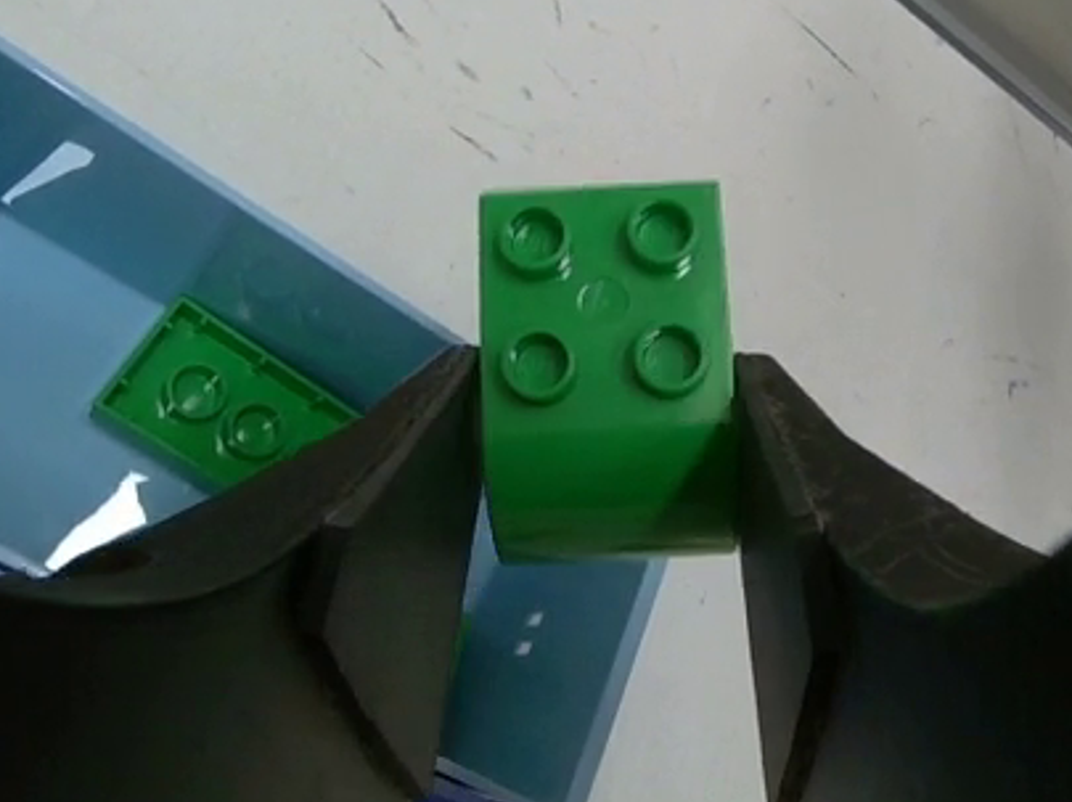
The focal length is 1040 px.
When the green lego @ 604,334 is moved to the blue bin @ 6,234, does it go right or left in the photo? Left
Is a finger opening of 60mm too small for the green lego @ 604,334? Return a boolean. False
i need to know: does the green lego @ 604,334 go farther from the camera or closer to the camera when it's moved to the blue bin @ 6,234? Farther
